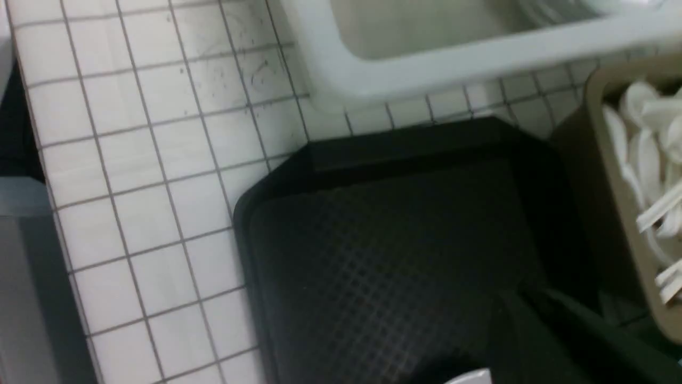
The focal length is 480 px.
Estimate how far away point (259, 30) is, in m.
0.415
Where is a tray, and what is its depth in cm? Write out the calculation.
Pixel: (384, 256)
Endpoints: (246, 290), (576, 220)
Apparent size = √((576 − 246)² + (290 − 220)²) = 337 px
Physical size ≈ 30.5 cm
Distance from the camera = focal length × physical size ÷ apparent size = 480 × 30.5 ÷ 337 = 43.4 cm
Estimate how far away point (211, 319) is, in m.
0.366
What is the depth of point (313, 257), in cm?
39.1
